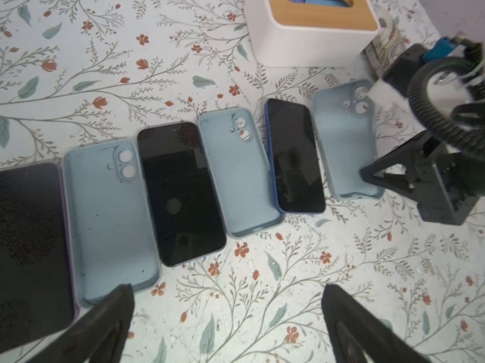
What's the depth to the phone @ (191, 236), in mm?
Looks like 215 mm.
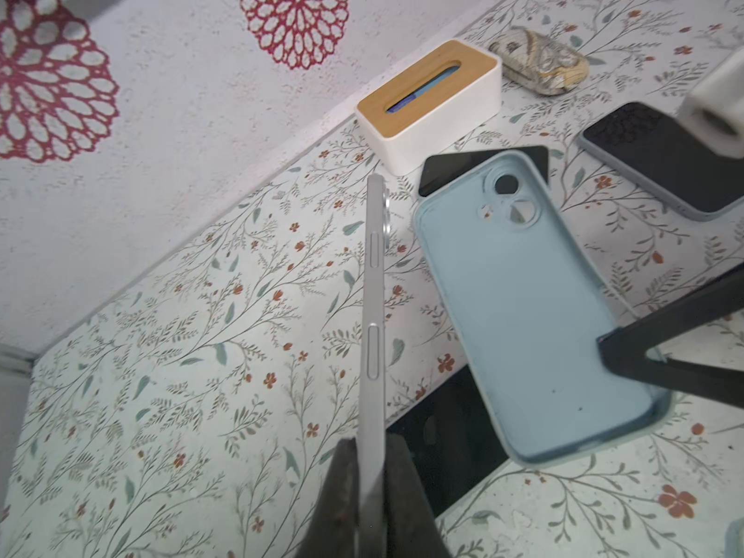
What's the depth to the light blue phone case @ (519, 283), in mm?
Looks like 172 mm.
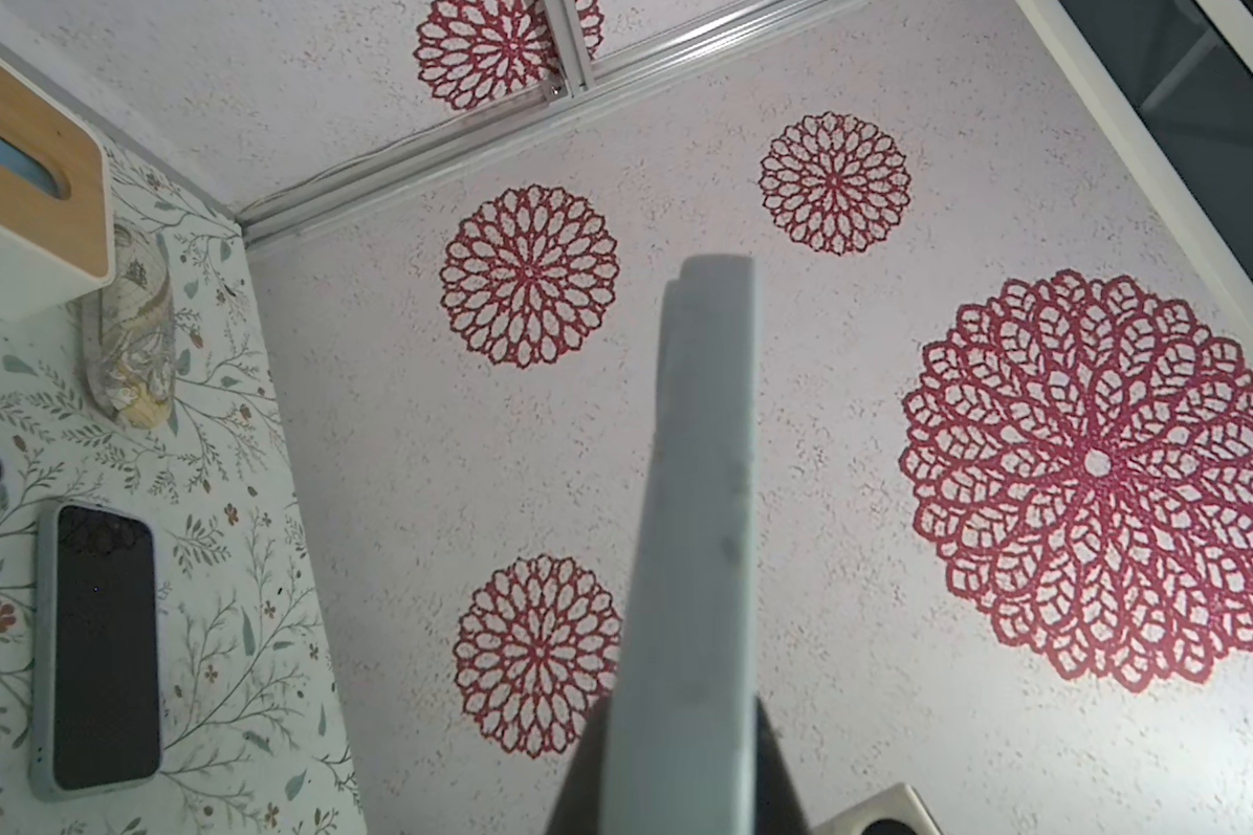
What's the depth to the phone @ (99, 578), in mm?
Looks like 418 mm.
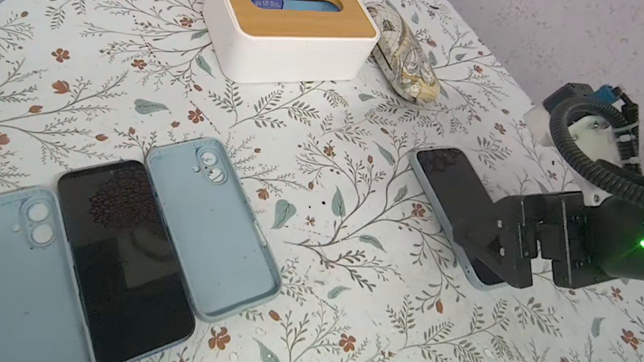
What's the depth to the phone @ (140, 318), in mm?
Looks like 318 mm.
